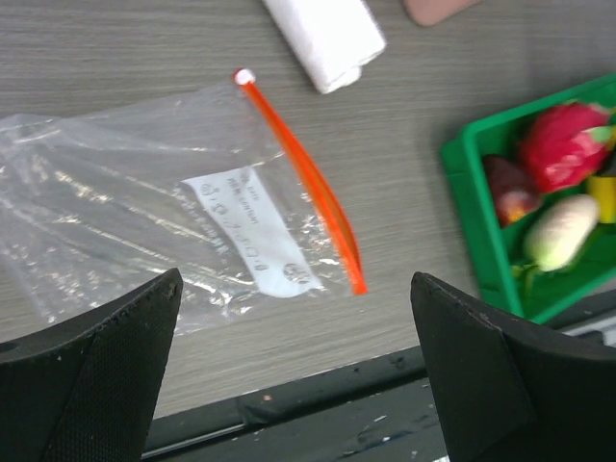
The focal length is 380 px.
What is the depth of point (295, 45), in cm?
37.3
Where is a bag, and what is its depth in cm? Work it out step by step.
Position in the image: (125, 203)
Opposite edges: (149, 101), (195, 331)
Span in the image = √((195 - 149)² + (331 - 101)²) = 235 px
Actual span ≈ 22.4 cm
Depth = focal length · actual span / span in the image = 380 · 22.4 / 235 = 36.2 cm
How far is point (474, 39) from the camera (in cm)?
47.6
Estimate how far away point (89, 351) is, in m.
0.084
